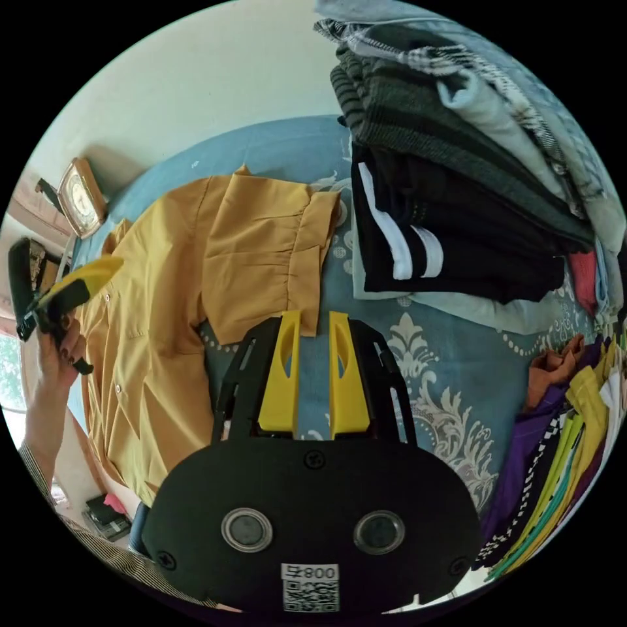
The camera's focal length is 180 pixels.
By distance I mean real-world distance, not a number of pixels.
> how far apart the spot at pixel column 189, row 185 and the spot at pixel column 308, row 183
24.8 cm.
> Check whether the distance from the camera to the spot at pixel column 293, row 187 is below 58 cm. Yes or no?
Yes.
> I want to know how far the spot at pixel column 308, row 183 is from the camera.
24.1 cm.
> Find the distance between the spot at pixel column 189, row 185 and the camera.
25.3 cm.
